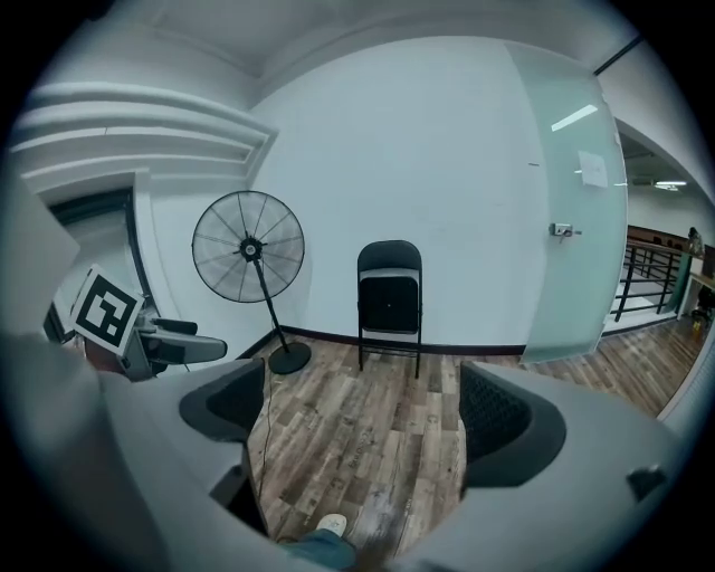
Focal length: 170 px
the chair at [390, 301] depth estimate = 1.15m
pixel [505, 216] depth from viewpoint = 0.80m
estimated depth of pixel [289, 196] = 1.27m
measured depth of pixel [371, 228] = 1.14m
foreground pick, pixel [310, 270] vs pixel [426, 296] = Pixel [426, 296]
